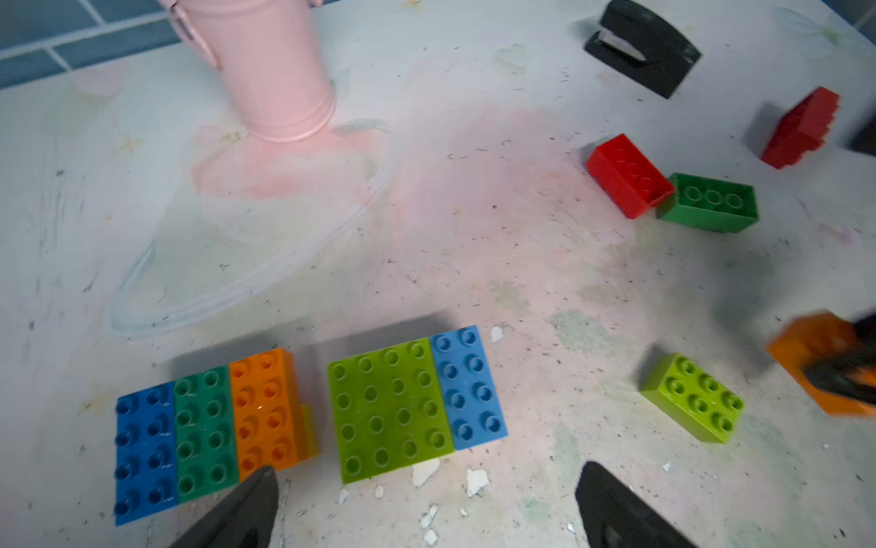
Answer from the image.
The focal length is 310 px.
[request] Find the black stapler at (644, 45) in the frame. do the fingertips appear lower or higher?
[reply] lower
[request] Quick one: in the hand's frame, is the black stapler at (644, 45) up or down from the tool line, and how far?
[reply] 15.2 cm up
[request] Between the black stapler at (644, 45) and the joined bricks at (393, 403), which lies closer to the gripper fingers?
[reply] the joined bricks
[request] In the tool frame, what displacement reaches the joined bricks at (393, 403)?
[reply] 2.0 cm left; 4.6 cm down; 7.0 cm forward
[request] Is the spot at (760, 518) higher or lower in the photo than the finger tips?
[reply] lower
